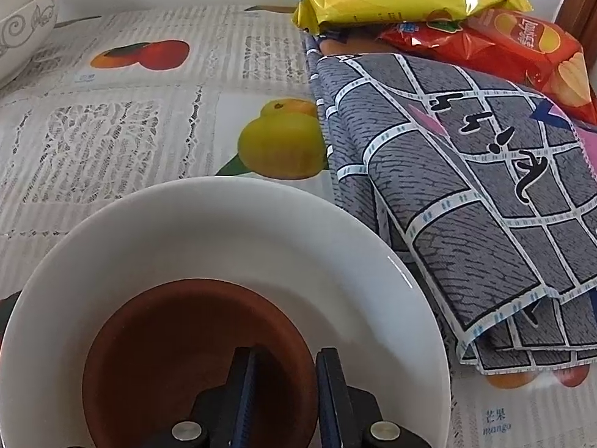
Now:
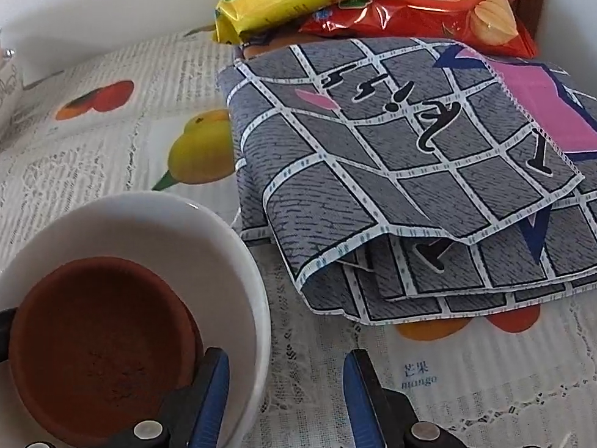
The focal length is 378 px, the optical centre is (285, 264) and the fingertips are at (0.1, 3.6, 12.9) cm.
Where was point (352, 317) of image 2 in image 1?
[478, 367]
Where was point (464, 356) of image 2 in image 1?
[532, 406]
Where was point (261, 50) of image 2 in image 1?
[343, 47]
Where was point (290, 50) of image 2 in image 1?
[395, 59]
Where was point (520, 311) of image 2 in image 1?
[577, 368]
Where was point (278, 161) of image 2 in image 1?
[431, 188]
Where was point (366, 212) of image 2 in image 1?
[529, 269]
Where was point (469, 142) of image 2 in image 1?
[553, 200]
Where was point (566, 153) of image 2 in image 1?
out of view
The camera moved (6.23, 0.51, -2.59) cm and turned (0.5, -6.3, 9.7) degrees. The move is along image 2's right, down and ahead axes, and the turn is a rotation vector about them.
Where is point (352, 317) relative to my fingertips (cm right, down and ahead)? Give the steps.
In image 1: (478, 367)
Lens distortion: too large to triangulate
Depth by eye ~ 13.7 cm
Right of the camera = (x - centre x) * depth / focal length = (352 - 285) * 13.7 / 378 = 2.4 cm
Down from the camera = (y - centre y) * depth / focal length = (317 - 264) * 13.7 / 378 = 1.9 cm
Offset = (right, down, depth) - fingertips = (2.4, 1.9, 13.7) - (0.1, 3.6, 12.9) = (2.3, -1.7, 0.8) cm
Would the fingertips close on that exact spot? maybe
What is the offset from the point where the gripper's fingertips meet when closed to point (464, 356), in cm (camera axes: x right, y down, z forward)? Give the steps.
In image 1: (532, 406)
Lens distortion: too large to triangulate
Depth by eye ~ 15.4 cm
Right of the camera ~ 8.1 cm
Down from the camera ~ 4.2 cm
Offset = (right, down, depth) - fingertips = (8.1, 4.2, 15.4) - (0.1, 3.6, 12.9) = (8.0, 0.6, 2.5) cm
Would the fingertips close on that exact spot? no
